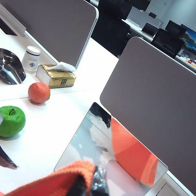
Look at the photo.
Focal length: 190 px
what depth is the point at (176,7) at
Measure in cm. Roughly is fine. Answer in a sentence.
Answer: The point at (176,7) sits 468 cm from the camera.
How far away does the orange fruit @ (39,92) sit from the point where this was shot (cm)? Roughly is fine. Answer in a sentence.
Answer: The orange fruit @ (39,92) is at a depth of 64 cm.
Is the point at (155,40) set back farther from the camera than the white jar @ (31,59)? Reply YES or NO.
Answer: YES.
